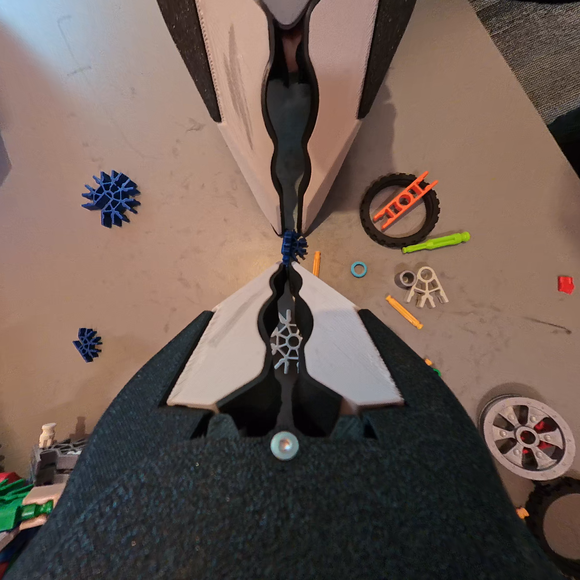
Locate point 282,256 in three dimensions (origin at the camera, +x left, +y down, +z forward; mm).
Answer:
(5, -22, 155)

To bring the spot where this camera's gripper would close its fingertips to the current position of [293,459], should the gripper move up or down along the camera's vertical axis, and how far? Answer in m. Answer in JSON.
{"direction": "down", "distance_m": 0.051}

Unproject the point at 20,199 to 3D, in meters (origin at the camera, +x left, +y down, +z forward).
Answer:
(0.193, -0.065, 0.175)

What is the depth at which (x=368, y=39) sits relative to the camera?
0.092 m

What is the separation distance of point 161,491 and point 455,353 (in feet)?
0.501

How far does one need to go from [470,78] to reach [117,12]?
0.257 metres

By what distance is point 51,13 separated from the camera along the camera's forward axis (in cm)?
18.8

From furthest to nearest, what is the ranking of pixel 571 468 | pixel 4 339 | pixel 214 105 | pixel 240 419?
pixel 4 339, pixel 571 468, pixel 214 105, pixel 240 419

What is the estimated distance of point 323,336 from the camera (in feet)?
0.273

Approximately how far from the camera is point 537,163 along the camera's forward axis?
14.6cm

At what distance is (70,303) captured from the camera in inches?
6.45

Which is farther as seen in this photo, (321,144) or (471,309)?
(471,309)

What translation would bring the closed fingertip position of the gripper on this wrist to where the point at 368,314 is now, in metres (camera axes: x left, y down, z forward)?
(-0.030, 0.025, -0.059)

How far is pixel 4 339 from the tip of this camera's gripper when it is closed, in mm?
200

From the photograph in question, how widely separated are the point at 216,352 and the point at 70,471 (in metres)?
0.125

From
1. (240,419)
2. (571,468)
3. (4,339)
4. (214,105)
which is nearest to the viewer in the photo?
(240,419)

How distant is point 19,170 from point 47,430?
181 mm

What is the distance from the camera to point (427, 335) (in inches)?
5.62

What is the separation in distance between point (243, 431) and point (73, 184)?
20.5 centimetres

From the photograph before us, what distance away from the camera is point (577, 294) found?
0.138m

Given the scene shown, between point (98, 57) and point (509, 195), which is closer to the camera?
point (509, 195)

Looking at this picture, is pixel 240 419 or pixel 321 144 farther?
pixel 321 144

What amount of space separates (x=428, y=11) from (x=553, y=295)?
0.198m

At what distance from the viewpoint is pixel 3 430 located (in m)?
0.159

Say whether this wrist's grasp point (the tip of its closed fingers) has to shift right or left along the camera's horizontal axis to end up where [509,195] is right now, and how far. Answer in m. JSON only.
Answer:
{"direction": "right", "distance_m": 0.132}

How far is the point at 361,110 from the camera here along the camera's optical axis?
0.346ft

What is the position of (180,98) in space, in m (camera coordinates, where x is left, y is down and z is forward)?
(0.077, -0.135, 0.172)
